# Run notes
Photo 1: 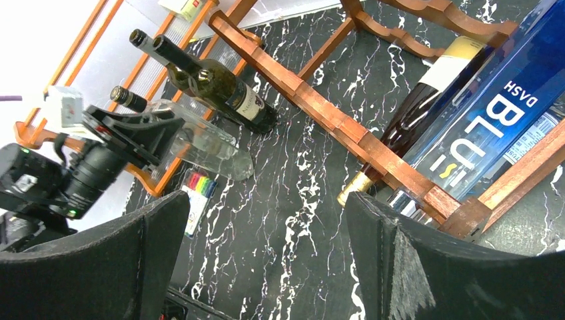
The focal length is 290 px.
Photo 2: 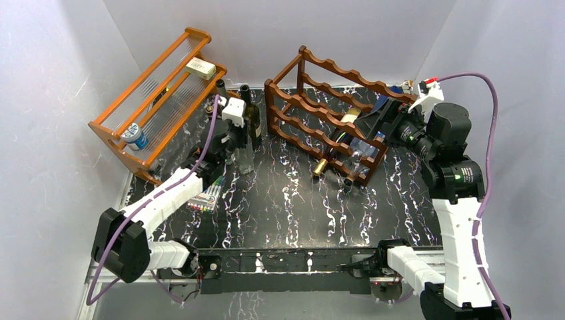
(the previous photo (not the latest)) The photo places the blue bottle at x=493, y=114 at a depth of 0.268m.
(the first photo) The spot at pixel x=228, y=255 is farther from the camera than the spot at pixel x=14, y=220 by 0.240m.
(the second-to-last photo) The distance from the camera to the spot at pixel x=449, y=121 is 0.282m.
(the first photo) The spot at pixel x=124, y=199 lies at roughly 0.872m from the camera.
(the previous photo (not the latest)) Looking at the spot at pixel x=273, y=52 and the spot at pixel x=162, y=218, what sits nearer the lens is the spot at pixel x=162, y=218.
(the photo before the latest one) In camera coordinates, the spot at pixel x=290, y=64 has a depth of 0.679m.
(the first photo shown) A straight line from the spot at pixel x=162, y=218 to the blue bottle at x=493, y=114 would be 0.297m long.
